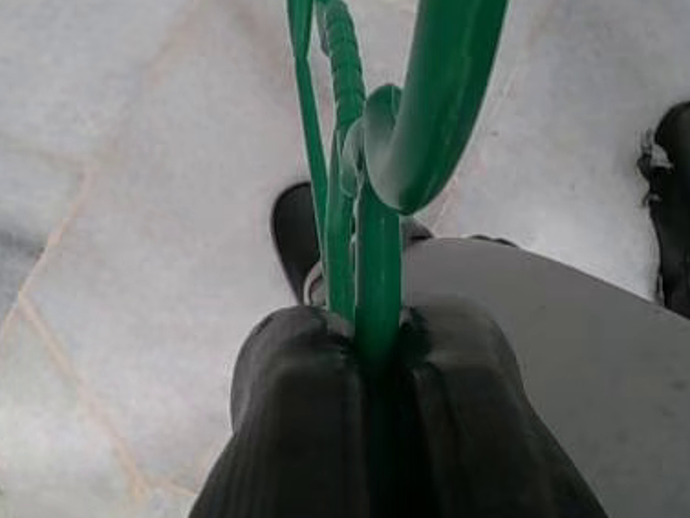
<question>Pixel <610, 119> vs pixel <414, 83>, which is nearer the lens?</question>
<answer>pixel <414, 83></answer>
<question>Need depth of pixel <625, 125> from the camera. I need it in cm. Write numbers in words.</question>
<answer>sixty-three centimetres</answer>
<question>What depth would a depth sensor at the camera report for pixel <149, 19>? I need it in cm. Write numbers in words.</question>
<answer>sixty centimetres</answer>
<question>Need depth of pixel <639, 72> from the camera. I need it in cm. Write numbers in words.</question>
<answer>sixty-two centimetres</answer>
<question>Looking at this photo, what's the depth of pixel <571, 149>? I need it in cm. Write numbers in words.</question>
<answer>sixty-three centimetres</answer>
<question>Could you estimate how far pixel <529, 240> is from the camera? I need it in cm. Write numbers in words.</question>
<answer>sixty-four centimetres</answer>
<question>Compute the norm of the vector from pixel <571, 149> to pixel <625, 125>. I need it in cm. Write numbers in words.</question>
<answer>five centimetres</answer>
